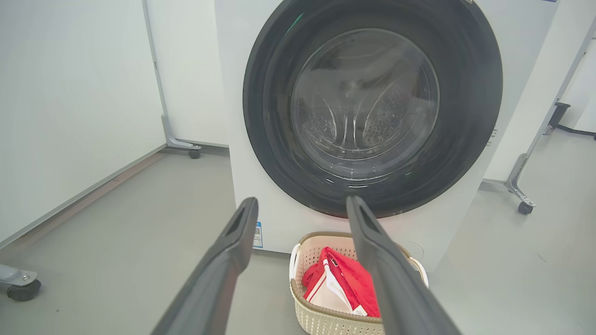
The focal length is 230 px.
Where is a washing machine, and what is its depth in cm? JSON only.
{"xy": [373, 84], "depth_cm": 46.7}
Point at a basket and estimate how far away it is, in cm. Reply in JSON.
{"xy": [323, 321], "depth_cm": 45.2}
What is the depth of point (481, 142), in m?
0.399
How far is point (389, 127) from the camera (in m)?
0.500
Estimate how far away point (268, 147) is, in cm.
51.0
